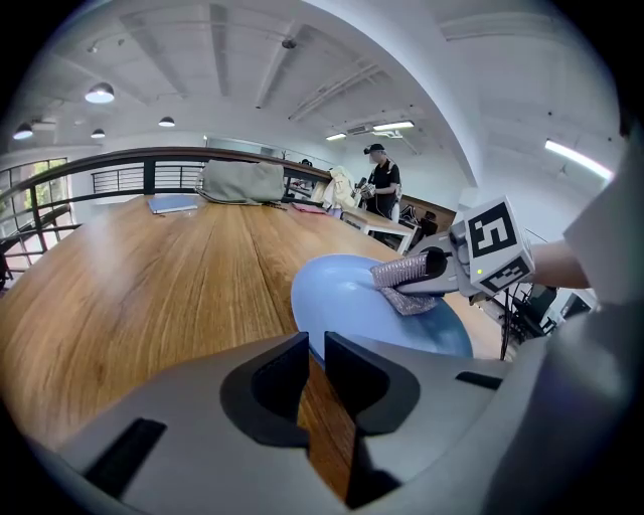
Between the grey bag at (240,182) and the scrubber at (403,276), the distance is 63.5 centimeters.
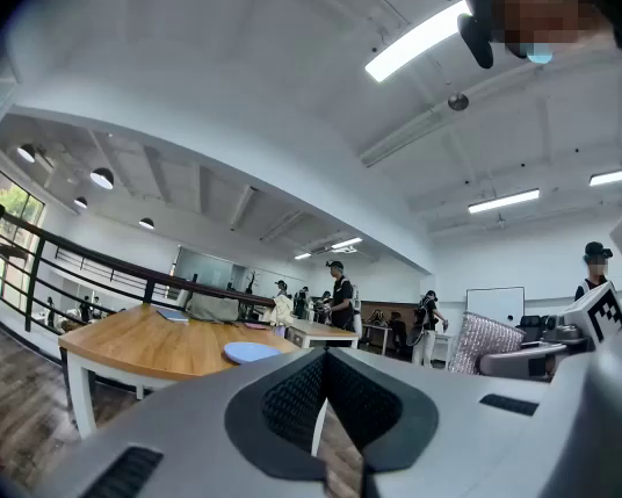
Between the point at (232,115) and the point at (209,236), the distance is 501.6 centimeters.
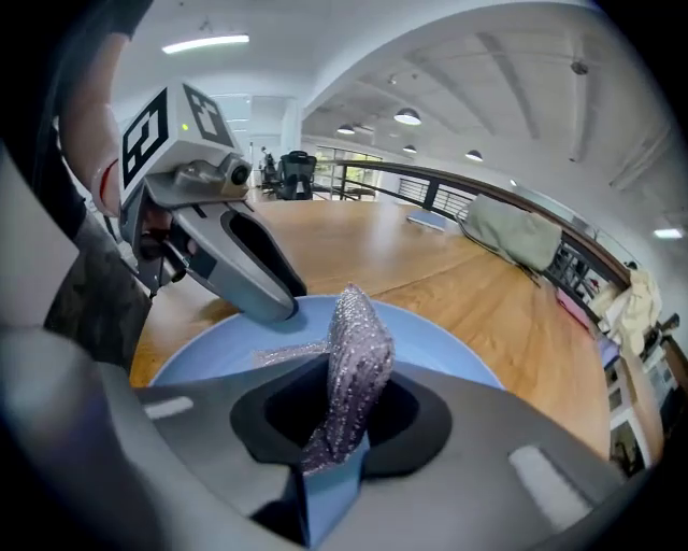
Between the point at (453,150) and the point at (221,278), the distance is 667.1 centimeters.
